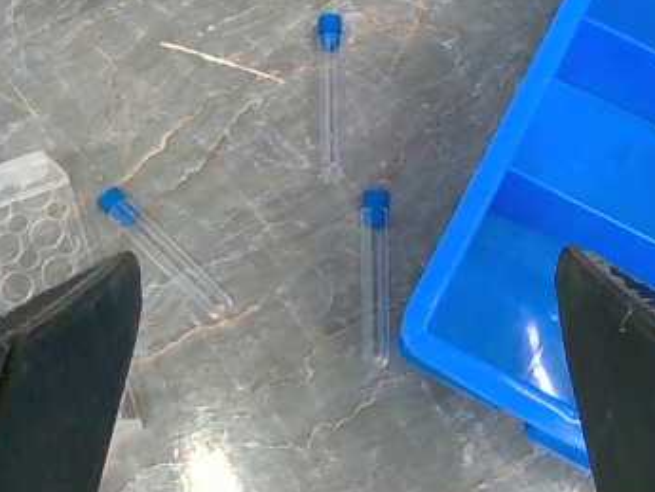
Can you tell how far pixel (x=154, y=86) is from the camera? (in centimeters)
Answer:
Pixel (x=154, y=86) sits about 38.7 cm away.
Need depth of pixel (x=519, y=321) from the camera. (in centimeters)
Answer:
Looks like 35.2 cm.
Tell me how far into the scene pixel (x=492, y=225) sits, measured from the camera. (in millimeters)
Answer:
That's 362 mm.
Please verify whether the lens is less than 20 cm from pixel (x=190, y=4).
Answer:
No
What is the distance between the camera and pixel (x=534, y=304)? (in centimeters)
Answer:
The depth is 35.4 cm.
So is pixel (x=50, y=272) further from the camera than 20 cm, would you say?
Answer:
Yes
